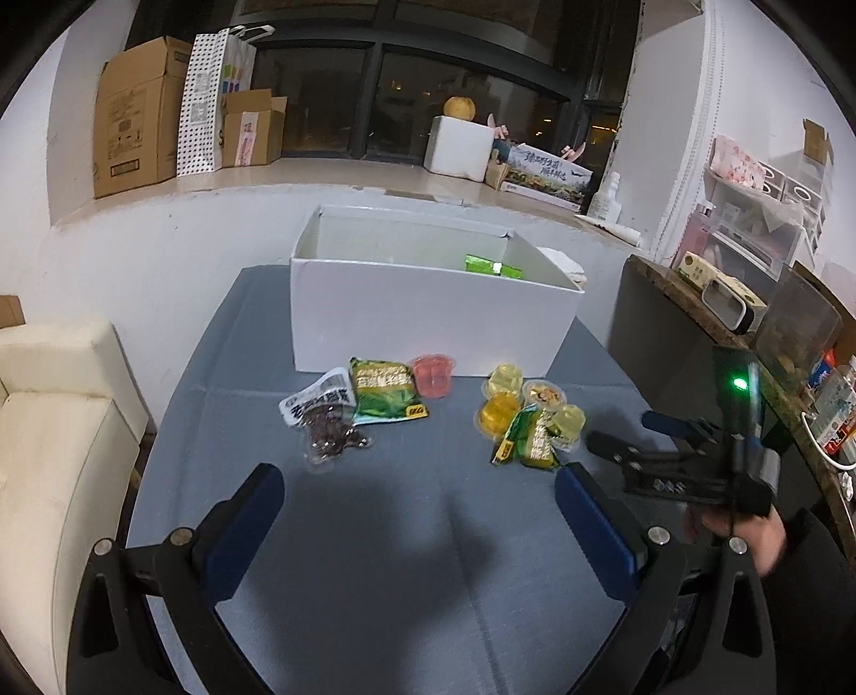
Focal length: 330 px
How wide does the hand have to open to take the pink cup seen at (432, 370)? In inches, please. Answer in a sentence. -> For the pink cup seen at (432, 370), the width is 1.5 in.
